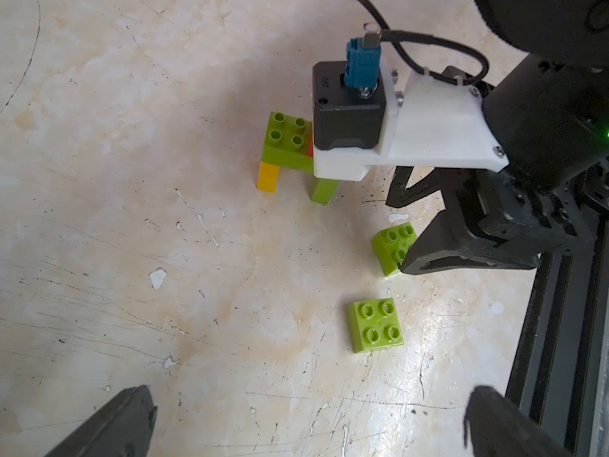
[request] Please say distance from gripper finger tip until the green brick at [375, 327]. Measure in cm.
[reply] 15.8 cm
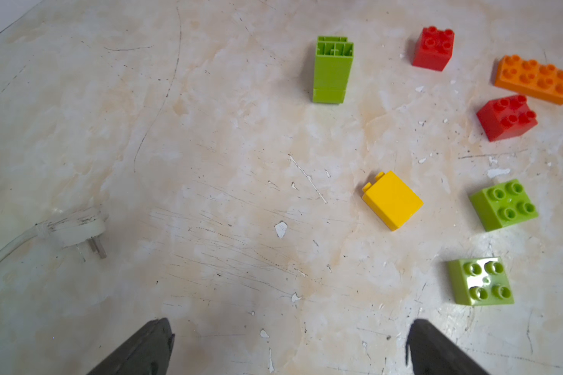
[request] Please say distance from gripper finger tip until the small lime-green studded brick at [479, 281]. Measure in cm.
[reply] 17.5 cm
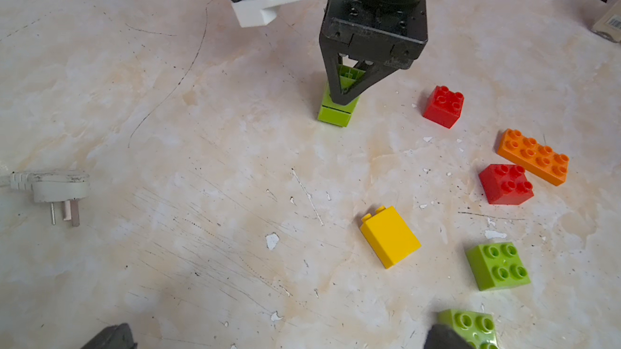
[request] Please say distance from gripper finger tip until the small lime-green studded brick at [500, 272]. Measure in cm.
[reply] 23.6 cm
